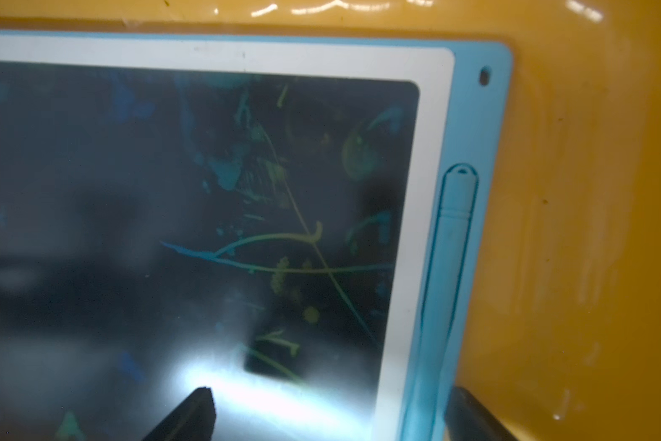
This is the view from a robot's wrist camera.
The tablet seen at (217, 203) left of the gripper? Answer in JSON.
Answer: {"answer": true}
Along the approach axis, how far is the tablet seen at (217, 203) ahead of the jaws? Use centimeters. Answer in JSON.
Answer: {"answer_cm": 3.0}
